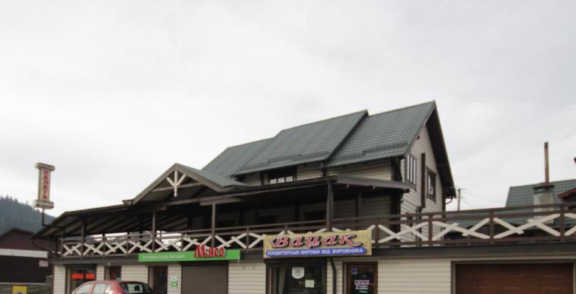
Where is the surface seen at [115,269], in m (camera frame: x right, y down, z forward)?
(-7.42, 5.30, 25.23)

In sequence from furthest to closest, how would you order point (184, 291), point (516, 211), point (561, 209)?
point (516, 211) → point (184, 291) → point (561, 209)

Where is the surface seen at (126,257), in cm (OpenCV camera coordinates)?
(-659, 452, 2390)

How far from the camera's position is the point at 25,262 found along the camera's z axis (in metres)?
41.4

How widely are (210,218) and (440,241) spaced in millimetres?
13267

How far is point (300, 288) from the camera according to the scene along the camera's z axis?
1870cm

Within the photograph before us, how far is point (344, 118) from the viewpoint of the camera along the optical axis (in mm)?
27492

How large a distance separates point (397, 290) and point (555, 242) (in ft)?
14.9

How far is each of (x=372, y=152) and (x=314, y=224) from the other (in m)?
3.63

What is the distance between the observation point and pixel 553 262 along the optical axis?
14.3m

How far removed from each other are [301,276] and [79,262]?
12417 mm

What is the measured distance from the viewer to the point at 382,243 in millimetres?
17384

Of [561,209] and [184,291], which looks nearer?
[561,209]

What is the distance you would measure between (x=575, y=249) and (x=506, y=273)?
2.00 m

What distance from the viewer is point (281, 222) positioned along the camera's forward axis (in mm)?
24272

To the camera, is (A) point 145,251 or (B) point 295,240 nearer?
(B) point 295,240

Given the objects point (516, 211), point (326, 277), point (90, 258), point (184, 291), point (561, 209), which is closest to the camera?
point (561, 209)

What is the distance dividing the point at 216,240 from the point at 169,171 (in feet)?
10.4

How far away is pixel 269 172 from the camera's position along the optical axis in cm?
2556

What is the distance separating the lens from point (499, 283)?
50.0ft

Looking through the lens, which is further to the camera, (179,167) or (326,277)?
(179,167)

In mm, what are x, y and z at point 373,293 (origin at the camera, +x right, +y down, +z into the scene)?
(2529, 4364, 17043)

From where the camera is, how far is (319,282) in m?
18.4
